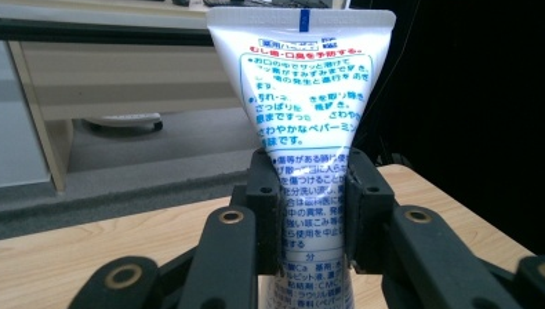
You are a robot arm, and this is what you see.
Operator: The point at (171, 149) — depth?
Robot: I'd say 174.0 cm.
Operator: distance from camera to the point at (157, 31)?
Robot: 100.3 cm.
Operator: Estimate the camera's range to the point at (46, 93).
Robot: The depth is 113.5 cm.
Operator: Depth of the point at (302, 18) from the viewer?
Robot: 8.7 cm.
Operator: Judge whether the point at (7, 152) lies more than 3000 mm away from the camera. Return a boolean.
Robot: false
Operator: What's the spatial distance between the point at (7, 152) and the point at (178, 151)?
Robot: Estimated: 75.3 cm.
